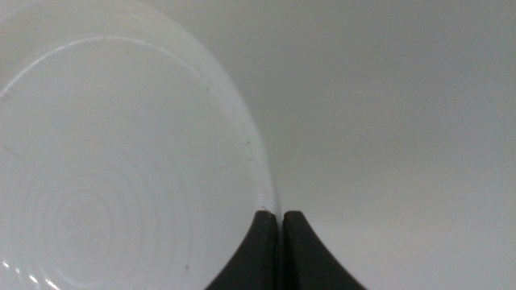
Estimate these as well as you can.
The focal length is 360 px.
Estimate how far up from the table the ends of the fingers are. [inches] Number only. 5.1
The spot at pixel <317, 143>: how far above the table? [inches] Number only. 0.0
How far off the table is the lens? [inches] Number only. 9.9
